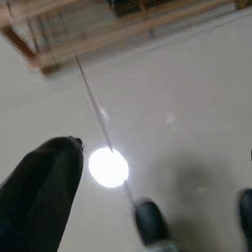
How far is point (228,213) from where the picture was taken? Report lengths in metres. Approximately 0.64 metres.
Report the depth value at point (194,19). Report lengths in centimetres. 70 centimetres, roughly.
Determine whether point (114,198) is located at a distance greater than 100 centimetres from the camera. no
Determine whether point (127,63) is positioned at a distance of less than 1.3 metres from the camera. yes
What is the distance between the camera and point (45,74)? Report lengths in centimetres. 71 centimetres from the camera.
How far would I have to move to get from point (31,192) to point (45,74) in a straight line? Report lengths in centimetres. Straight line: 68 centimetres.
